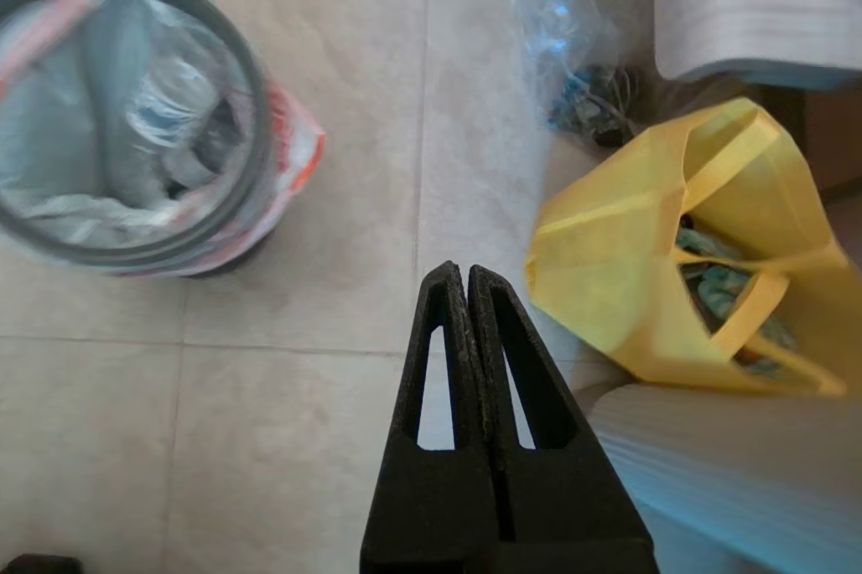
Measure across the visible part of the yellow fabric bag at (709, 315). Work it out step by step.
Physical span ≈ 26.4 cm
Opposite edges: (626, 370), (835, 235)
Span in the image = √((835 − 626)² + (370 − 235)²) = 249 px
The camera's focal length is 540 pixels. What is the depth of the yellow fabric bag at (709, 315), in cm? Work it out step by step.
Depth = focal length × physical span ÷ span in the image = 540 × 26.4 ÷ 249 = 57.3 cm
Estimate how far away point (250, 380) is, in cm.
70.8
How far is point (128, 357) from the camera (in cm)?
69.0
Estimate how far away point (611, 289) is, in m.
0.622
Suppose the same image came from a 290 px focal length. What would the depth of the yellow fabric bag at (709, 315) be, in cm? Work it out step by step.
Depth = focal length × physical span ÷ span in the image = 290 × 26.4 ÷ 249 = 30.7 cm
